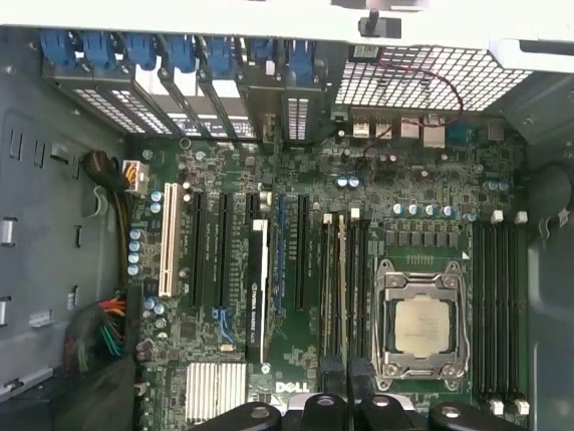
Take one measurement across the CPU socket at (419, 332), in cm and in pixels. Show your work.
Physical size: about 8.2 cm
Opposite edges: (418, 273), (421, 379)
Size in pixels = sqrt((421 - 418)^2 + (379 - 273)^2) = 106 px
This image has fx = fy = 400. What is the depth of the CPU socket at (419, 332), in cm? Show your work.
Distance from the camera = focal length * physical size / size in pixels = 400 * 8.2 / 106 = 30.9 cm
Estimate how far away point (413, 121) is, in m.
0.30
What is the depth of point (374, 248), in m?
0.32
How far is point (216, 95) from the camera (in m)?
0.23
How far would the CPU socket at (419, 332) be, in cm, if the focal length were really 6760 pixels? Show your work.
Distance from the camera = focal length * physical size / size in pixels = 6760 * 8.2 / 106 = 522.9 cm
